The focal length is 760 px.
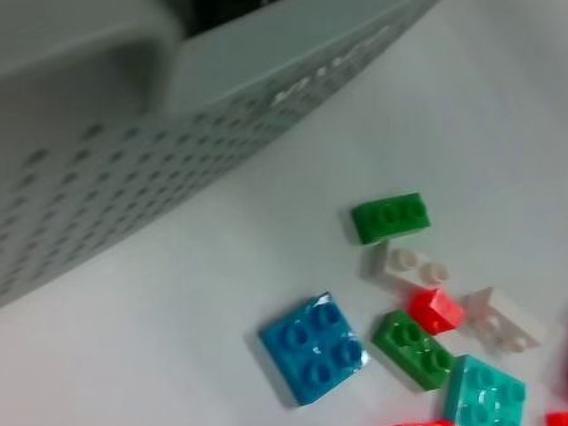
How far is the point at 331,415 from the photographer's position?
0.28 metres

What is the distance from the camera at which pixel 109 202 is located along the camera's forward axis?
17.9 cm

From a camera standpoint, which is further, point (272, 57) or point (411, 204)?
point (411, 204)

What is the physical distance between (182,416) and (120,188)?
0.11 meters

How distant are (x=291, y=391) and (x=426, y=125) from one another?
0.475 ft

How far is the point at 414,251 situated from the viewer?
31.1cm

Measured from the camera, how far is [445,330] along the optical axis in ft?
1.00

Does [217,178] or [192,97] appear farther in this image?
[217,178]

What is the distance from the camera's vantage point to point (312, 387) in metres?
0.27

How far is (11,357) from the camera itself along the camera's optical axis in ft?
0.77

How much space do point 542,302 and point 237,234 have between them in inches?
5.93

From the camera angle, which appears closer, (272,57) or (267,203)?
(272,57)

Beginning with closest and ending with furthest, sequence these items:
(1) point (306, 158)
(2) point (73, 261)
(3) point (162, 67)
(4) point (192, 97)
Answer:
(3) point (162, 67) < (4) point (192, 97) < (2) point (73, 261) < (1) point (306, 158)

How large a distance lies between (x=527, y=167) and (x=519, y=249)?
0.05m

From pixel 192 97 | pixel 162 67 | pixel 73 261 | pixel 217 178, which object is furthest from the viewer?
pixel 217 178

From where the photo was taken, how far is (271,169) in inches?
11.96

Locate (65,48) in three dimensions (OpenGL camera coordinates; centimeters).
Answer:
(-1.8, 1.4, -6.4)

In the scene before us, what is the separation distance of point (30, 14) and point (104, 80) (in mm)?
36

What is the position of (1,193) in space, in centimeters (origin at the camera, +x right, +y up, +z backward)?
(-4.4, 0.3, -12.0)

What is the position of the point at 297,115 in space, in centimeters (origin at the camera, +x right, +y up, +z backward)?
(0.5, 3.3, -25.8)

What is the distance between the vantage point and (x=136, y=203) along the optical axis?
20.2 centimetres

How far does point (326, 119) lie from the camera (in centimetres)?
32.6
